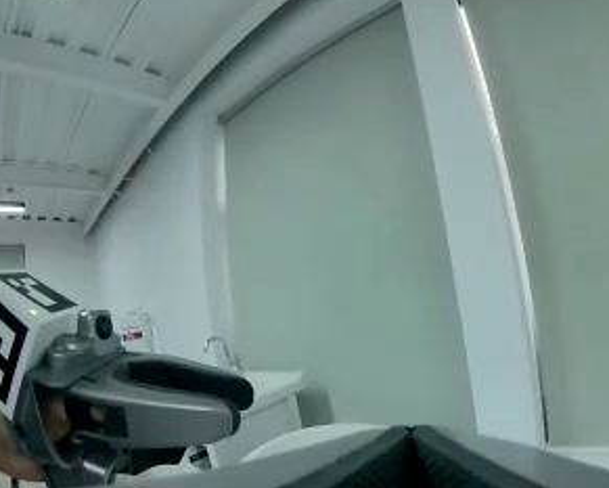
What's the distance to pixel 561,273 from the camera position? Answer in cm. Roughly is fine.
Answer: Estimated at 78 centimeters.
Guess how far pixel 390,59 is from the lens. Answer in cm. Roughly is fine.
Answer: I'd estimate 129 centimeters.
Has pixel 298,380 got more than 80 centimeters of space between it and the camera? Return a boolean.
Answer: true
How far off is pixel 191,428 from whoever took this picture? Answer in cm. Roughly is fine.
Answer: Close to 17 centimeters.
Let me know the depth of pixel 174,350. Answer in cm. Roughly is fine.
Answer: Around 233 centimeters.
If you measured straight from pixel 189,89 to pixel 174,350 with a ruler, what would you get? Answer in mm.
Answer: Roughly 1772 millimeters.
